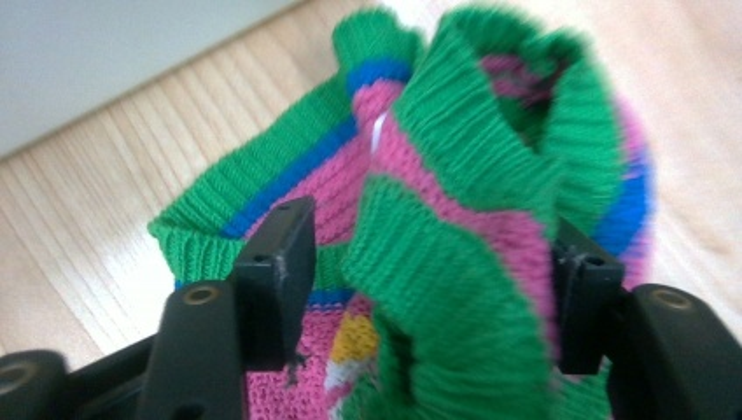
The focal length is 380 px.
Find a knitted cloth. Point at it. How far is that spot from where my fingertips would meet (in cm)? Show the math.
Where the fingertips would meet: pixel (400, 238), depth ~ 11.2 cm
Knitted cloth: pixel (464, 139), depth ~ 7.6 cm
Ahead = object depth - fingertip depth = 7.6 - 11.2 = -3.6 cm
Right of the fingertips ~ 1.0 cm
Down from the fingertips ~ -2.3 cm
Distance = sqrt(ahead**2 + right**2 + down**2) = sqrt((-3.6)**2 + 1.0**2 + (-2.3)**2) = 4.4 cm
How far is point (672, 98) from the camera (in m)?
0.158
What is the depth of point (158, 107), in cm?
13.7
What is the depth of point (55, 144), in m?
0.132
